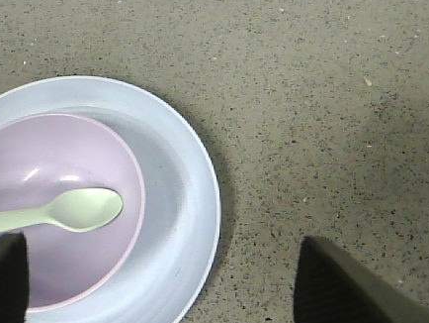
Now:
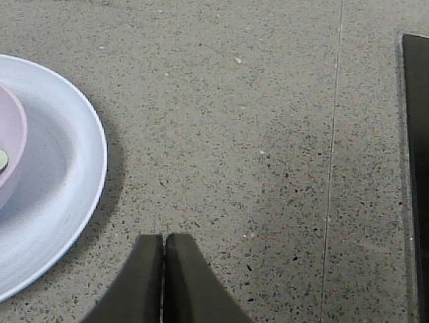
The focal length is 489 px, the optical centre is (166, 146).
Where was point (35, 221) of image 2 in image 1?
[147, 269]
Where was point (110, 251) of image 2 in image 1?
[218, 308]
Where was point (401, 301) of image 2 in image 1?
out of view
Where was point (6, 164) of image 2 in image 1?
[122, 208]
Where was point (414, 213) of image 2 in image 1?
out of view
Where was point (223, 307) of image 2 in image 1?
on the gripper
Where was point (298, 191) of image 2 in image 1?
[421, 257]
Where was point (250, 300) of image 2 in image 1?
out of view
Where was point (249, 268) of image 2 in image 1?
out of view
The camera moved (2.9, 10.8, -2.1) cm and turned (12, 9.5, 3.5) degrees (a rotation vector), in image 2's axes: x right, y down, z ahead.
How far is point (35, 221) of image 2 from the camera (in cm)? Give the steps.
Same point in image 1: (147, 269)
Lens distortion: small
Without the rotation = (147, 269) rotated by (-12, -9.5, -3.5) degrees = (71, 393)
Parallax in y = 393 − 221 = 172 px
Pixels from centre = 393 − 146 = 247 px
Depth = (focal length × move down − pixels from centre × move ahead) / parallax = (489 × 10.8 − 247 × (-2.1)) / 172 = (5281.2 − (-518.7)) / 172 = 5799.9 / 172 = 33.7 cm
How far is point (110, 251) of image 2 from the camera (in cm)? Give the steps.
Same point in image 1: (218, 308)
Lens distortion: small
Without the rotation = (218, 308) rotated by (-12, -9.5, -3.5) degrees = (152, 429)
Parallax in y = 429 − 251 = 178 px
Pixels from centre = 429 − 146 = 283 px
Depth = (focal length × move down − pixels from centre × move ahead) / parallax = (489 × 10.8 − 283 × (-2.1)) / 178 = (5281.2 − (-594.3)) / 178 = 5875.5 / 178 = 33.0 cm
